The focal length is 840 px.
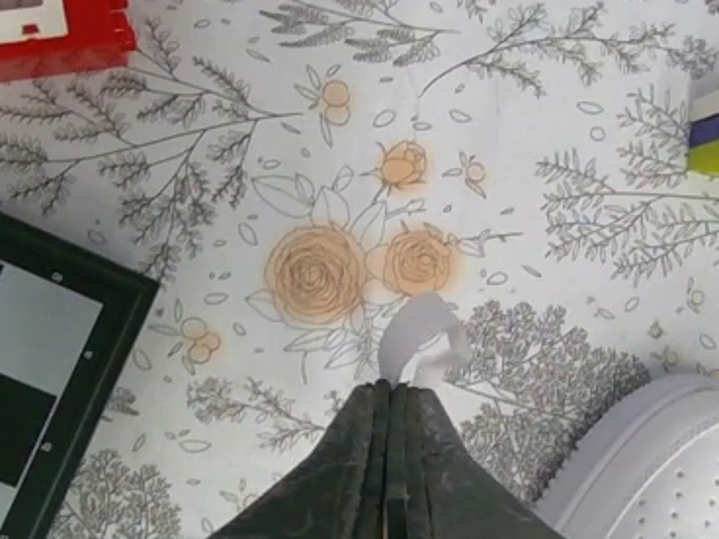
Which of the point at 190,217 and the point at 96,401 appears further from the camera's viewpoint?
the point at 190,217

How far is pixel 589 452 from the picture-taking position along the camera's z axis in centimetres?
32.9

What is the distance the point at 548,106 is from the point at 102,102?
176mm

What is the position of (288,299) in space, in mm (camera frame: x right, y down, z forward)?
(-27, 12, 333)

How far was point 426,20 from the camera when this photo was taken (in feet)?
1.119

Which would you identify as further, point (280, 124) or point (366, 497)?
point (280, 124)

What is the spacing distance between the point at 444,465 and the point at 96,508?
0.258m

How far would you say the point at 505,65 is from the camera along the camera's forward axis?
1.129 feet

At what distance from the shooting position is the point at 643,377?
0.349m

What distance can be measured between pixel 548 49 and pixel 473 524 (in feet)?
0.972

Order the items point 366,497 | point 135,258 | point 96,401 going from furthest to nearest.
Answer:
point 135,258 → point 96,401 → point 366,497

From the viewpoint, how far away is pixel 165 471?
0.327 m

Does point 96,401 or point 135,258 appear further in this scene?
point 135,258

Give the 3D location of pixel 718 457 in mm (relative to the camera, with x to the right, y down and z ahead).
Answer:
(131, 69, 295)

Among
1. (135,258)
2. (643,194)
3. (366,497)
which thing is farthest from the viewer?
(643,194)

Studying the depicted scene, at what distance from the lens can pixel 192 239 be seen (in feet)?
1.080

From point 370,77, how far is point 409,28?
0.084ft

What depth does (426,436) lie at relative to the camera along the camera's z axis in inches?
4.39

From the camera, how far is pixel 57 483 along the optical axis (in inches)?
11.92

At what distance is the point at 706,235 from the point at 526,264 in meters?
0.082

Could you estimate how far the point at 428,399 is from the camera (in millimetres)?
130

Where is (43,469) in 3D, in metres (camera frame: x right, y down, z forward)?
(-0.111, 0.071, 0.302)

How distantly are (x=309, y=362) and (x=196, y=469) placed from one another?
0.197ft
